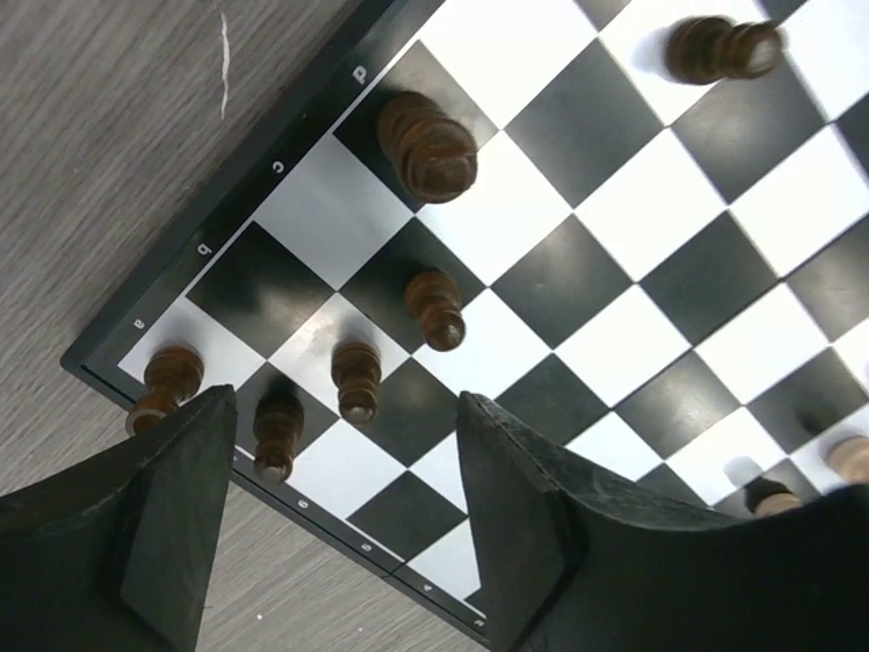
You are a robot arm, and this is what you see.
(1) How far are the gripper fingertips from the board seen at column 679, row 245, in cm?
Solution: 10.9
